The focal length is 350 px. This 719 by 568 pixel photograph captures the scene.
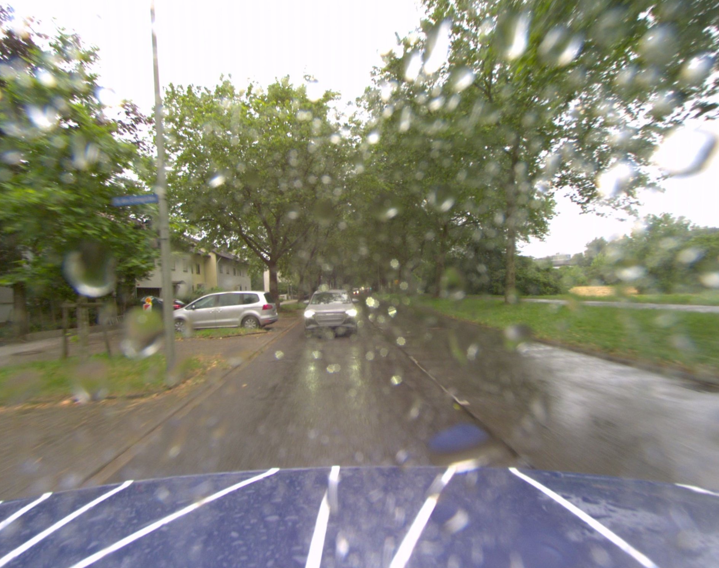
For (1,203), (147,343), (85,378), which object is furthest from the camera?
(147,343)

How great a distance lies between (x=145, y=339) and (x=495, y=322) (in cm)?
1319

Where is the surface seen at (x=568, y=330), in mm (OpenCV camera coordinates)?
(6040, 1387, 10534)

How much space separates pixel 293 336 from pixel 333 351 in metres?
3.76

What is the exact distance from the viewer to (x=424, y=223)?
2940 centimetres

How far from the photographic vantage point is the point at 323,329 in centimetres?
1135

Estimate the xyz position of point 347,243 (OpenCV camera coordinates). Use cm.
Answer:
(-237, -693, 5977)

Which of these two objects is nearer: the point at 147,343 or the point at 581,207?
the point at 147,343

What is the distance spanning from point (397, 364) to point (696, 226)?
78.9 metres

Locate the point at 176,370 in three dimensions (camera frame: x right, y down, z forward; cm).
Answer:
(-356, 168, 639)

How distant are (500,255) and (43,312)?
4494 cm

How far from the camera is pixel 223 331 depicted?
12.7m

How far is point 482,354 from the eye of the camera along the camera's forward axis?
8.59 metres

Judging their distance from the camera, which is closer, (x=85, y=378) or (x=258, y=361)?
(x=85, y=378)

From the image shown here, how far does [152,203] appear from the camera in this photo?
576 centimetres

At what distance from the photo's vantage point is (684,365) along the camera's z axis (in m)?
6.32

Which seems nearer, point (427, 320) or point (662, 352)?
point (662, 352)

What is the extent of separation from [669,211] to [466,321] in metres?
72.3

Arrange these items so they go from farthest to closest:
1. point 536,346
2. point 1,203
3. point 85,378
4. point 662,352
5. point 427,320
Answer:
1. point 427,320
2. point 536,346
3. point 662,352
4. point 85,378
5. point 1,203

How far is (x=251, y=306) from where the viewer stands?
45.0ft

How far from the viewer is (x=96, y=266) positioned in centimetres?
664

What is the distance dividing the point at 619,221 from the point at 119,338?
25.2 m

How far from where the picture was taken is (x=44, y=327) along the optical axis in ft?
42.8
